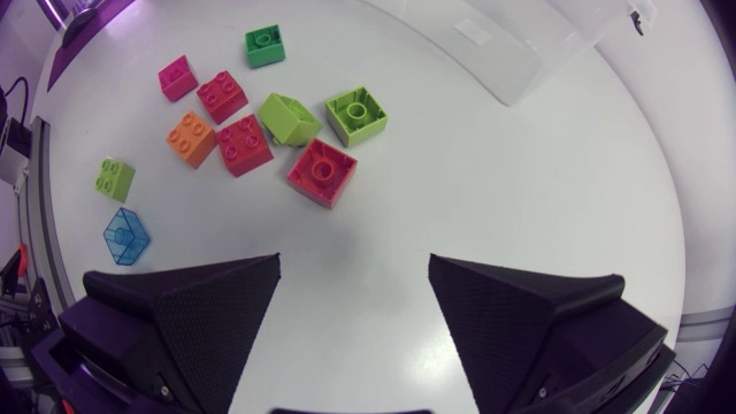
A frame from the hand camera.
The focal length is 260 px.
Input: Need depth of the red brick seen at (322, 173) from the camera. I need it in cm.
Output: Around 16.7 centimetres.
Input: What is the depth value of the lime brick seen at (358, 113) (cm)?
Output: 17.9 centimetres.
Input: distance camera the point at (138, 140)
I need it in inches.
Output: The point at (138, 140) sits about 6.9 inches away.
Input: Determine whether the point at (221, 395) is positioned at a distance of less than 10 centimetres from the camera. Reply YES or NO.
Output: YES
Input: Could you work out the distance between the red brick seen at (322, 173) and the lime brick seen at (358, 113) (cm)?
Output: It's about 5.1 centimetres.
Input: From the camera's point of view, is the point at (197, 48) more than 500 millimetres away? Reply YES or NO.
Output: NO
